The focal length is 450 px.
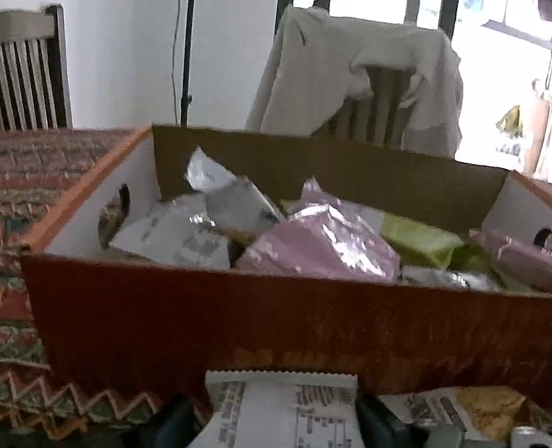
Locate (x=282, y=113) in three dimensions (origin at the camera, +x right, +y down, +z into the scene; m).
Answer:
(0.017, -0.290, 1.157)

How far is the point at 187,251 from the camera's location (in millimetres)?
212

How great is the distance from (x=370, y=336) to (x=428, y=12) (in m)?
2.093

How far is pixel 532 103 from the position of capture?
348.2cm

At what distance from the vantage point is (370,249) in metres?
0.230

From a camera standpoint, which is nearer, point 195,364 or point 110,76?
point 195,364

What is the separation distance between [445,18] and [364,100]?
3.539 ft

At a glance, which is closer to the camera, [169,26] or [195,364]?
[195,364]

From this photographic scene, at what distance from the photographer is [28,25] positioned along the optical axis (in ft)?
2.733

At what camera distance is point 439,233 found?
293 millimetres

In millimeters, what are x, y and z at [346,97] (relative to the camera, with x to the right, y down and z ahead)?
(184, -337, 1155)

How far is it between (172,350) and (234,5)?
181.6 cm

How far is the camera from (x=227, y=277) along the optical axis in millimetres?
159

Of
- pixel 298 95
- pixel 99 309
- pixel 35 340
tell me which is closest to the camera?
pixel 99 309

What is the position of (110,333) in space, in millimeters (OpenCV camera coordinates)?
(-68, 43, 172)

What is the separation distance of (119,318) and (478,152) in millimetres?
3927

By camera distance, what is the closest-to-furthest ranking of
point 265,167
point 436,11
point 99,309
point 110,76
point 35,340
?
point 99,309
point 35,340
point 265,167
point 110,76
point 436,11

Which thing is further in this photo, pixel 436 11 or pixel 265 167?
pixel 436 11

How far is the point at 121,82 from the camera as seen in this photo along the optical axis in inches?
64.99

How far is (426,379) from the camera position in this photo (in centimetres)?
18.7

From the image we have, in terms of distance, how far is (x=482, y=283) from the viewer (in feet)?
0.746

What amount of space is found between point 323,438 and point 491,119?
157.37 inches

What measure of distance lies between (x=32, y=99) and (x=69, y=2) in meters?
0.404
